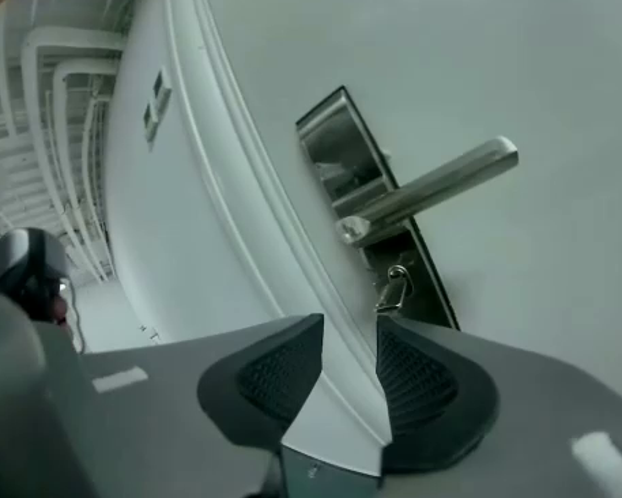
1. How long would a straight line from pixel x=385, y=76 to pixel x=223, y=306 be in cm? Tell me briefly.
Best guess: 52.9 centimeters.
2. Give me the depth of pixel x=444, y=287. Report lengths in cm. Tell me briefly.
Estimated at 18.1 centimeters.
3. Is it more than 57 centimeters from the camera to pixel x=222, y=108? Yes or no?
No
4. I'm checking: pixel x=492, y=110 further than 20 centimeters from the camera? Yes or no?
No
